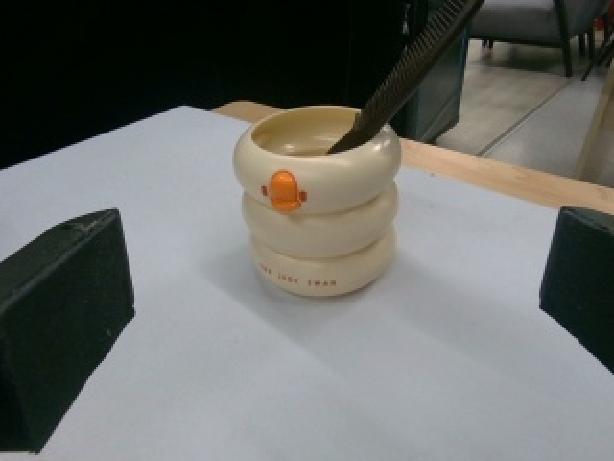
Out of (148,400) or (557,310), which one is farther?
(148,400)

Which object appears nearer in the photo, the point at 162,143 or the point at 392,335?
the point at 392,335

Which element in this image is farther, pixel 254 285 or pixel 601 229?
pixel 254 285

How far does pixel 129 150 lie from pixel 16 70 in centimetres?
75.9

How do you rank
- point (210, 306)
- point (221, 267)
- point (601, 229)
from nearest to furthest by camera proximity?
point (601, 229), point (210, 306), point (221, 267)

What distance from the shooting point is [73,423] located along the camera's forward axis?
215mm

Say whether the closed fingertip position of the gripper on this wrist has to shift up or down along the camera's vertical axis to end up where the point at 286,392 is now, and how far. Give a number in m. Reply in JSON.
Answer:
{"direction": "down", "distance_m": 0.080}

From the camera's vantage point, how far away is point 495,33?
295.7cm

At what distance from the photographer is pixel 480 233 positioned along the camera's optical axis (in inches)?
12.70

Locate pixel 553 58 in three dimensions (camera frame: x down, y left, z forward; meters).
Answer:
(-1.345, -1.929, 3.240)

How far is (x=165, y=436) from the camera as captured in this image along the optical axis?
20.5 cm

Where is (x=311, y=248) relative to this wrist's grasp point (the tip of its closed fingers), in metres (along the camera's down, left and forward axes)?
(0.004, 0.006, 0.134)

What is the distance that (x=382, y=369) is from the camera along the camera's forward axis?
229mm

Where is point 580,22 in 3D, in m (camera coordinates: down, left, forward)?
(-1.455, -1.910, 2.890)

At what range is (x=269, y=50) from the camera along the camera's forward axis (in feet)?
4.669

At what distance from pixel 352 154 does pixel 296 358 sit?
4.67 inches

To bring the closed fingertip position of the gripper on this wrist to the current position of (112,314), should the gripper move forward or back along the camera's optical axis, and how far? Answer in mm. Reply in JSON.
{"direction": "back", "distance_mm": 30}

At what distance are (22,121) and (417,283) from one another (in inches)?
45.10

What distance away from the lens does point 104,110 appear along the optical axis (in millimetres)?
1175

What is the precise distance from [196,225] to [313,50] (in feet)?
3.809

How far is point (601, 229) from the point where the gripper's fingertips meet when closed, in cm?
5.8

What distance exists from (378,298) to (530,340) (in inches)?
3.56

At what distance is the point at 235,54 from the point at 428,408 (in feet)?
4.591

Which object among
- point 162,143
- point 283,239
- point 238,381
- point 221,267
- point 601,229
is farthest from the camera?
point 162,143

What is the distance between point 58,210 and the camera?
393 millimetres

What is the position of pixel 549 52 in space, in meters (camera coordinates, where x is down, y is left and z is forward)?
(-1.454, -1.987, 3.390)

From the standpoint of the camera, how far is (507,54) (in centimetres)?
341.9
